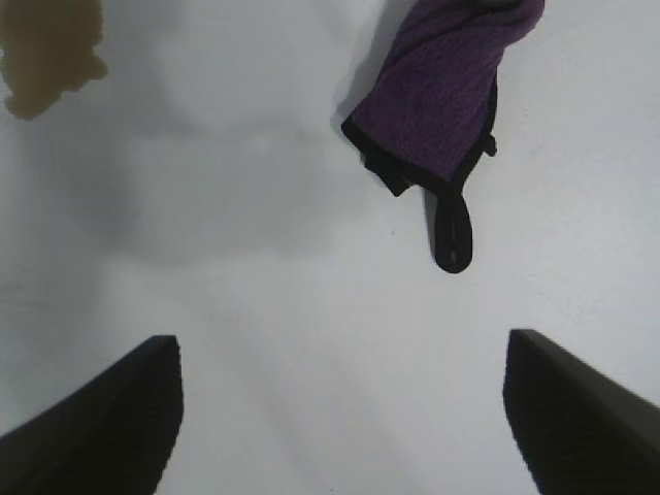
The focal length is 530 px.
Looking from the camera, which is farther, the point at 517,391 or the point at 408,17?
the point at 408,17

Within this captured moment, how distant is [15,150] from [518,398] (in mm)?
269

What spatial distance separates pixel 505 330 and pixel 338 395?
0.298 ft

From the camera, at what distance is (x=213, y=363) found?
0.279 meters

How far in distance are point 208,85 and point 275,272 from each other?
0.098 meters

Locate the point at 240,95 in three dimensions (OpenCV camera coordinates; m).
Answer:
(-0.045, -0.068, 0.257)

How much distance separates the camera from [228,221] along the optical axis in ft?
0.879

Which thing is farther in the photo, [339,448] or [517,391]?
[339,448]

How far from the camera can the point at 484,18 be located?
0.201 m

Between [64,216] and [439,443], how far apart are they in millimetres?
226

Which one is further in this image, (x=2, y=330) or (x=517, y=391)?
(x=2, y=330)

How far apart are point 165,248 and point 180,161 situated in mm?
45

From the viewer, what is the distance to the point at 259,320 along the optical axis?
27.4cm

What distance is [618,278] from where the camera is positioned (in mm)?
253

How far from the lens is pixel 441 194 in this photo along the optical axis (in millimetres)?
235

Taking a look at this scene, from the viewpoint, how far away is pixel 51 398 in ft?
0.947

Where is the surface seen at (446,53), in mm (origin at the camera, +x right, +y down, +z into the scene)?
(44, -71, 207)

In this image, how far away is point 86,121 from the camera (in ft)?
0.879

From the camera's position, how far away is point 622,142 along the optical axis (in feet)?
0.794

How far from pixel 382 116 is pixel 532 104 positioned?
0.073 meters

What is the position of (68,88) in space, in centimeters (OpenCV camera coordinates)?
(-13.2, -7.4, 26.6)
